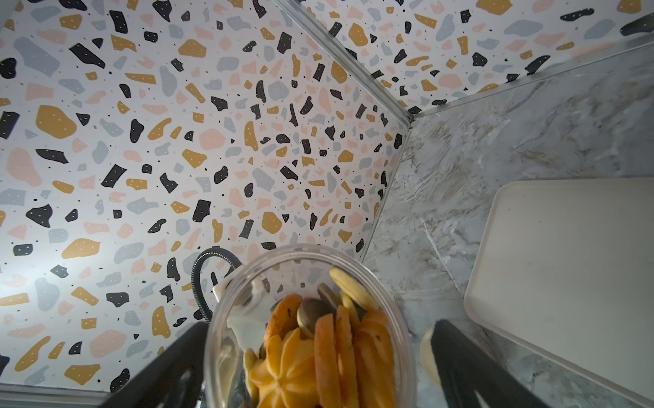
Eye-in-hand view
Question: How far is point 590,64 from where the picture was taken?
[A] 76.1 cm
[B] 25.7 cm
[C] 44.2 cm
Answer: [C] 44.2 cm

Question: Which is closest to the camera between point 486,108 and point 511,167?
[A] point 486,108
[B] point 511,167
Answer: [B] point 511,167

Question: Say the depth of point 497,162.
[A] 31.4 cm
[B] 51.0 cm
Answer: [B] 51.0 cm

Question: From this vantage point, how far off is point 101,198?
[A] 31.3 cm
[B] 50.8 cm
Answer: [B] 50.8 cm

Question: What's the depth of point 528,38 in this frame?
[A] 22.6 cm
[B] 49.1 cm
[C] 10.4 cm
[D] 4.8 cm
Answer: [B] 49.1 cm

Question: depth from camera for point 161,61
[A] 26.0 cm
[B] 54.3 cm
[C] 37.6 cm
Answer: [B] 54.3 cm

